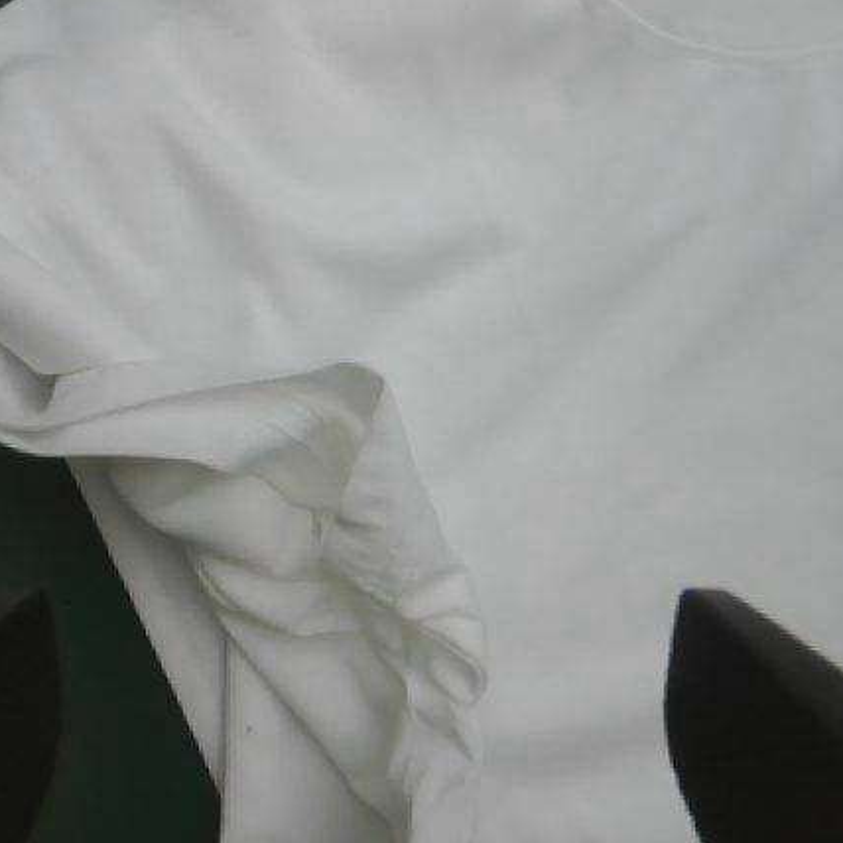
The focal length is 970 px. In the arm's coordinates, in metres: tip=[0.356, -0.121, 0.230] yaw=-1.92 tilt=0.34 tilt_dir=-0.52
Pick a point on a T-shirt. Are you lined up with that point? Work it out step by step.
T-shirt: at (446, 322)
Where the gripper would land: (336, 502)
Offset right in the image ≈ 0.032 m
Offset up in the image ≈ 0.050 m
Image right, in the arm's axes = (cos(yaw), sin(yaw)) = (cos(-1.92), sin(-1.92)) = (-0.342, -0.940)
Image up, in the arm's axes = (-sin(yaw), cos(yaw)) = (0.940, -0.342)
Move = offset right × image right + offset up × image up = 0.032 × (-0.342, -0.940) + 0.050 × (0.940, -0.342) = (0.036, -0.047) m
Target = tip + move = (0.356, -0.121) + (0.036, -0.047) = (0.392, -0.168) m
Length of the move = √(0.036² + (-0.047)²) = 0.059 m
Lined up (within 0.02 m)? 0.059 ≥ 0.02, so no
